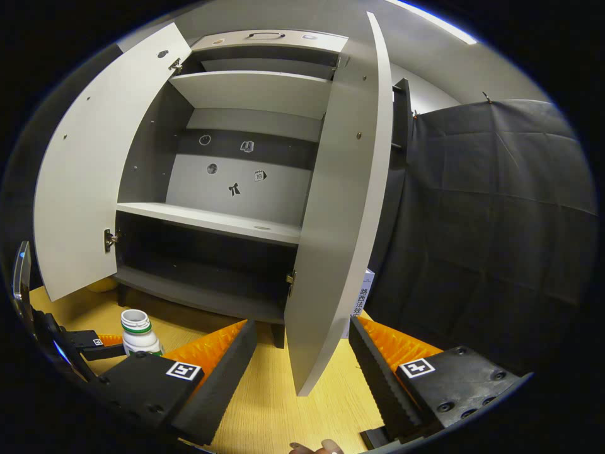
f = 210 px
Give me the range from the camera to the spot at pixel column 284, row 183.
I'd estimate 605 millimetres.
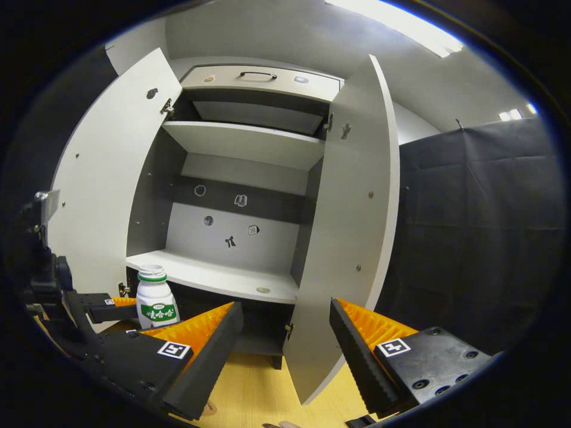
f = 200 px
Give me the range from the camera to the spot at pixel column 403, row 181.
I'd estimate 1025 millimetres.
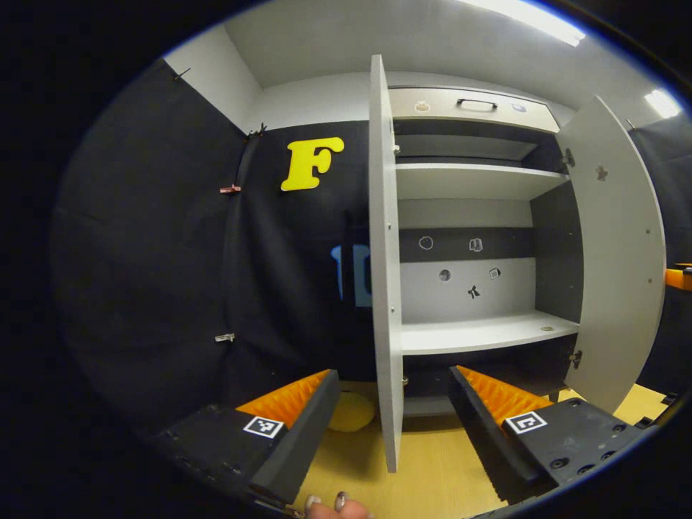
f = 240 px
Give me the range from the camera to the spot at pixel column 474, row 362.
I'd estimate 594 millimetres.
